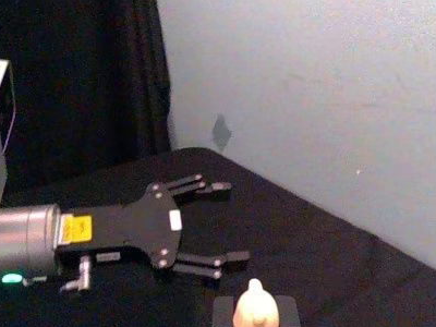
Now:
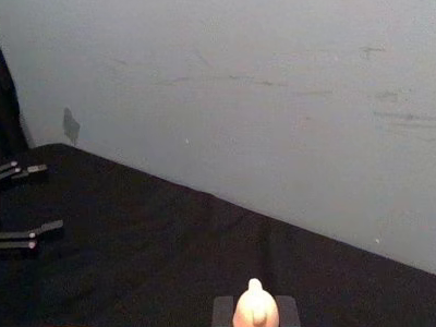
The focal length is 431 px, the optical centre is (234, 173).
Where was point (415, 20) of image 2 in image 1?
out of view
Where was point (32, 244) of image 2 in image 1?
[217, 274]
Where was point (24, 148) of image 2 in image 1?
[167, 148]
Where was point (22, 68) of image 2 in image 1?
[182, 69]
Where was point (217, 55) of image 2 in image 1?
[425, 85]
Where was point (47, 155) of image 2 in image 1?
[193, 158]
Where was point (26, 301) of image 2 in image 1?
[179, 320]
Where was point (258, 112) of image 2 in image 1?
out of view
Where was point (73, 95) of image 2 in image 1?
[231, 103]
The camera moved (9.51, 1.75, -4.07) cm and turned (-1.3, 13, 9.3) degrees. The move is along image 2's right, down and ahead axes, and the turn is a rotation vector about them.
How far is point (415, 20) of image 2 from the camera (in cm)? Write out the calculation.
Same point in image 1: out of view, so can't triangulate
Depth by eye ≈ 34.9 cm
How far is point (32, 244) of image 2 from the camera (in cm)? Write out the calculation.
Same point in image 1: (217, 274)
Lens distortion: small
With the camera's turn undone = (217, 274) rotated by (1.3, -13, -9.3) degrees = (134, 276)
Shift in x = 134 − 32 = 102 px
Pixels from centre = 134 − 234 = -100 px
Depth = (focal length × move right − pixels from centre × move ahead) ÷ shift = (431 × 9.51 − (-100) × (-4.07)) ÷ 102 = (4098.81 − 407) ÷ 102 = 3691.81 ÷ 102 = 36.2 cm
